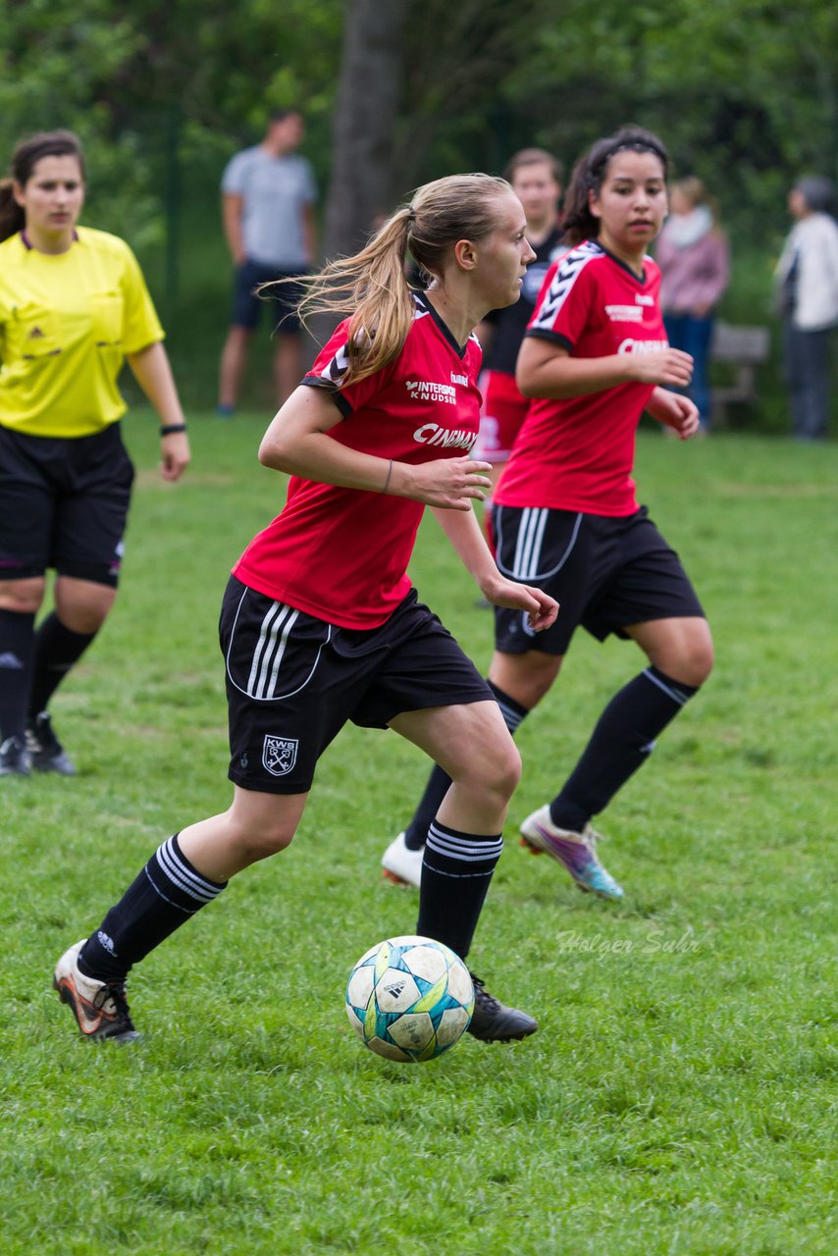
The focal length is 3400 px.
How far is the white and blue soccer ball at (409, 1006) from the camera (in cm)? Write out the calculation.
Endpoints: (345, 999), (474, 999)
True size ≈ 28.2 cm
Size in the image = 474 - 345 = 129 px
Distance = focal length * true size / size in the image = 3400 * 28.2 / 129 = 743.3 cm
